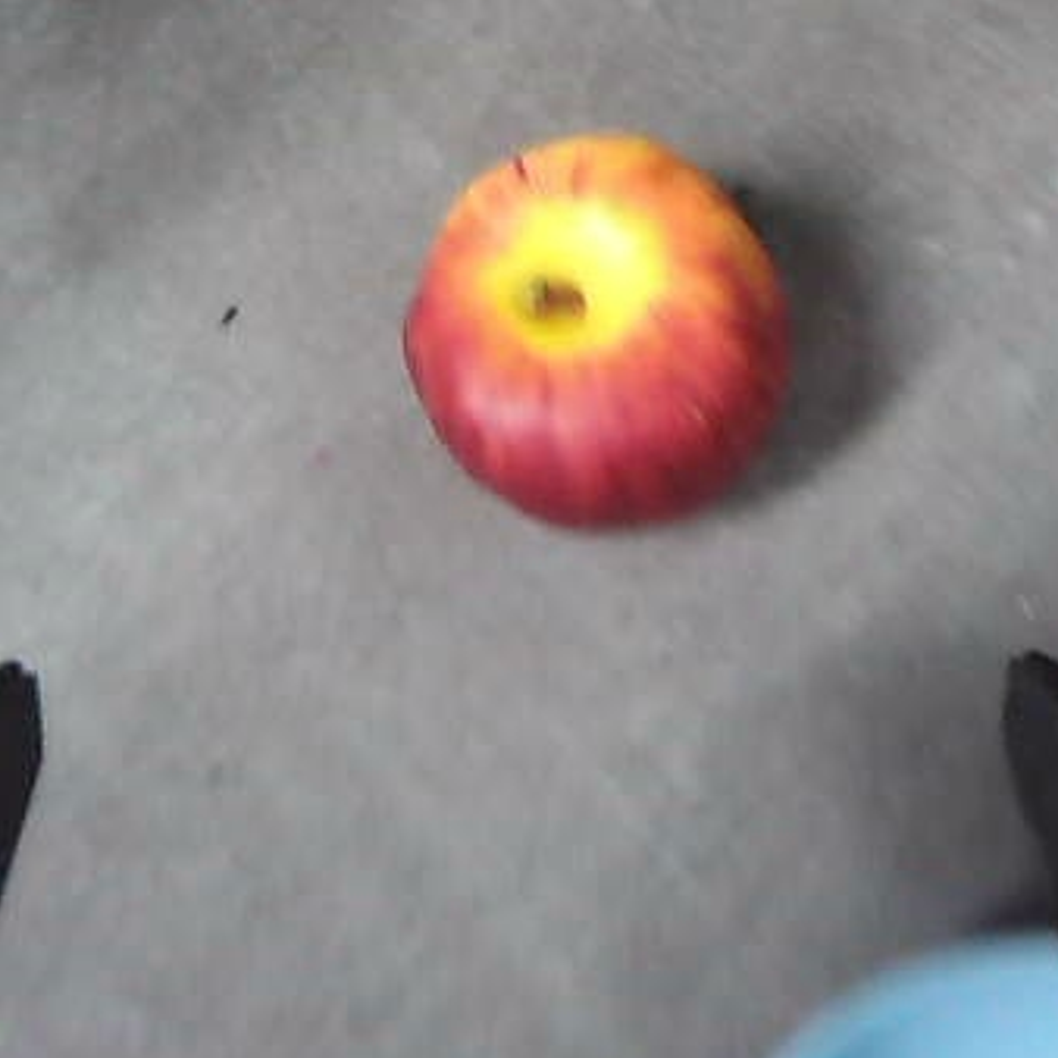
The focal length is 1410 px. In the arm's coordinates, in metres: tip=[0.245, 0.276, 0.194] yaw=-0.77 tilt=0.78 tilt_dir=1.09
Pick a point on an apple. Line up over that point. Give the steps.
Apple: pixel (599, 320)
Where the gripper would land: (757, 820)
Offset right in the image ≈ -0.015 m
Offset up in the image ≈ 0.079 m
Image right, in the arm's axes = (cos(yaw), sin(yaw)) = (cos(-0.77), sin(-0.77)) = (0.718, -0.696)
Image up, in the arm's axes = (-sin(yaw), cos(yaw)) = (0.696, 0.718)
Move = offset right * image right + offset up * image up = -0.015 * (0.718, -0.696) + 0.079 * (0.696, 0.718) = (0.044, 0.067) m
Target = tip + move = (0.245, 0.276) + (0.044, 0.067) = (0.289, 0.343) m
Length of the move = sqrt(0.044^2 + 0.067^2) = 0.080 m
Lined up already (within 0.02 m)? 0.080 >= 0.02, so no
